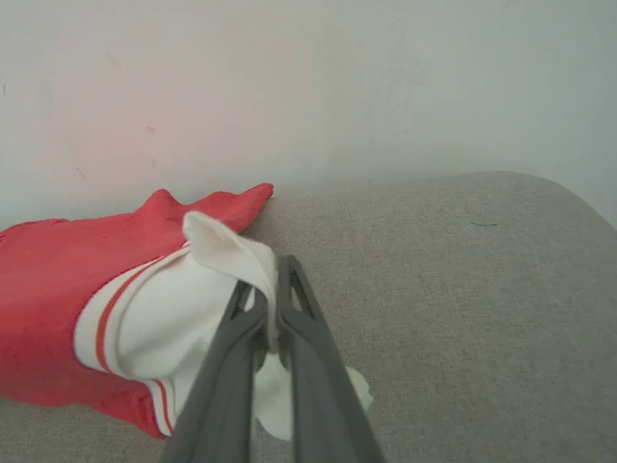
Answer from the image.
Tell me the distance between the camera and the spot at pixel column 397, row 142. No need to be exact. About 469 millimeters from the camera.
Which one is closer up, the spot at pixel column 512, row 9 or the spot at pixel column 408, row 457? Should be the spot at pixel column 408, row 457.
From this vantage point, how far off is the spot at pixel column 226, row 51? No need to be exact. Estimated at 371 millimeters.
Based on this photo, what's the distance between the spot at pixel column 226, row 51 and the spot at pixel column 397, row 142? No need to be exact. That's roughly 239 millimeters.
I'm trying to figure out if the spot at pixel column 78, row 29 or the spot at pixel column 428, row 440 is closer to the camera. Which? That's the spot at pixel column 428, row 440.
